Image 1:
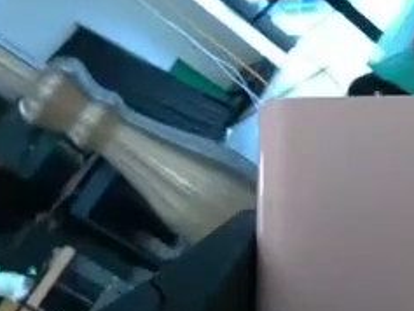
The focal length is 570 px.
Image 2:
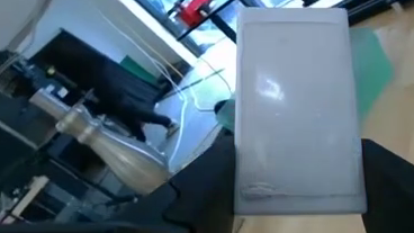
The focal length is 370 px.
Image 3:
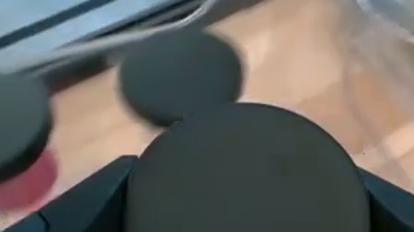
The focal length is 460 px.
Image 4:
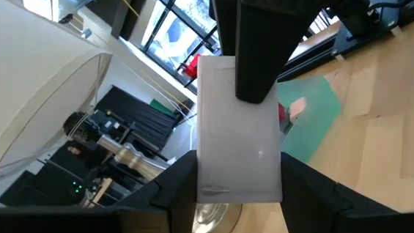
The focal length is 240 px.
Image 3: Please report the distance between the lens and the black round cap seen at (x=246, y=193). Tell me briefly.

Close to 0.08 metres.

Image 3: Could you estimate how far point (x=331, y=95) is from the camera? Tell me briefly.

Maybe 0.29 metres.

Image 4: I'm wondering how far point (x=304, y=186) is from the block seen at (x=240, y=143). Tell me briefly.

About 0.03 metres apart.

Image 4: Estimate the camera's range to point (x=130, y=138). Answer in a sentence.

It's roughly 3.39 metres from the lens.

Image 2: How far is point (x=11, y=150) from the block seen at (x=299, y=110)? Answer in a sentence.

They're about 3.86 metres apart.

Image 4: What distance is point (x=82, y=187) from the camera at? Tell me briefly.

Somewhere near 3.05 metres.

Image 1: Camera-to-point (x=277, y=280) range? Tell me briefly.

0.09 metres or so.

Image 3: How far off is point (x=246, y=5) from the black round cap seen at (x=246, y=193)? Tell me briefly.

Close to 0.28 metres.

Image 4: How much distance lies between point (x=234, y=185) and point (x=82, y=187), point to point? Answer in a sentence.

The distance is about 3.48 metres.

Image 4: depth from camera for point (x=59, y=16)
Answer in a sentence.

Point (x=59, y=16) sits about 3.98 metres away.

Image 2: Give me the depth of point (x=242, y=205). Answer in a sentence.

I'd say 0.09 metres.

